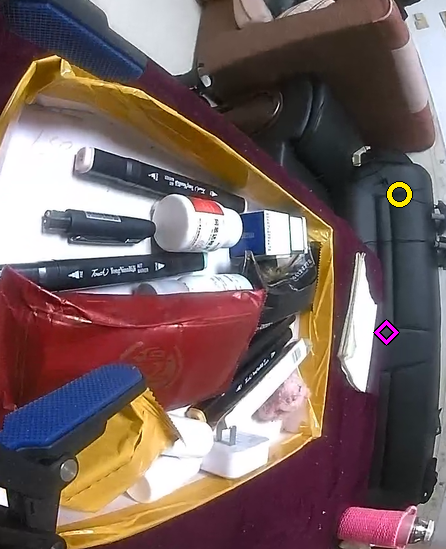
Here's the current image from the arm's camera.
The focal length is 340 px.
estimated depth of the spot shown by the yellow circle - 1.402 meters
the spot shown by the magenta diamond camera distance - 1.361 meters
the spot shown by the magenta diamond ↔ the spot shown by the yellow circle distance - 0.634 meters
